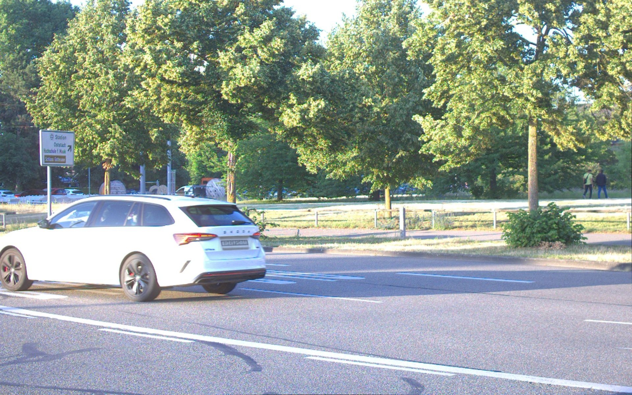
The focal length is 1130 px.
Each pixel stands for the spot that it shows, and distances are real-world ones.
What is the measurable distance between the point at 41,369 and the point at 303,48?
24.8 meters

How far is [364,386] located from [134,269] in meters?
7.22

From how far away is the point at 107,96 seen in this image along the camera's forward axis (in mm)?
43362

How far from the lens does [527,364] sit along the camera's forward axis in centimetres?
998

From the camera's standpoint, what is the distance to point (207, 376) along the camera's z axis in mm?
9263

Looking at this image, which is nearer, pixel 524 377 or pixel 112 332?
pixel 524 377

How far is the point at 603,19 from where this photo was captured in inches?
983

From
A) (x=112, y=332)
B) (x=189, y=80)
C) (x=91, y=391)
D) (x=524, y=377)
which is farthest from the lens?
(x=189, y=80)

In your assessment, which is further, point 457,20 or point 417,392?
point 457,20

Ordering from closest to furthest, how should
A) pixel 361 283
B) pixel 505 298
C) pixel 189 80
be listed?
pixel 505 298 < pixel 361 283 < pixel 189 80

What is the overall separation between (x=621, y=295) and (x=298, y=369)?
28.9 ft

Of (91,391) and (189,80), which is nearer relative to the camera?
(91,391)

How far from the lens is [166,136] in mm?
44744

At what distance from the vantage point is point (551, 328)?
1266 centimetres

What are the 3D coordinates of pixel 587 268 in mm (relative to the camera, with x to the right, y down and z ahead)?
(5574, 1526, 23020)

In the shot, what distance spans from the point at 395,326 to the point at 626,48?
47.1ft

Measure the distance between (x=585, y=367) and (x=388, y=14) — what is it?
30615mm

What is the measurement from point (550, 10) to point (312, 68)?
8.55 metres

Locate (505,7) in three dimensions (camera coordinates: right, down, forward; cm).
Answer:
(431, -416, 2537)

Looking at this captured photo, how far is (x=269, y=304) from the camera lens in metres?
15.1

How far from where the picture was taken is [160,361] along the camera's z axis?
32.9 ft

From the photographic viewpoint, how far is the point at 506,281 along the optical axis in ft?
63.9

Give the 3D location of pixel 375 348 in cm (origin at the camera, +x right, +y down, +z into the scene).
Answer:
(59, 149, 1093)
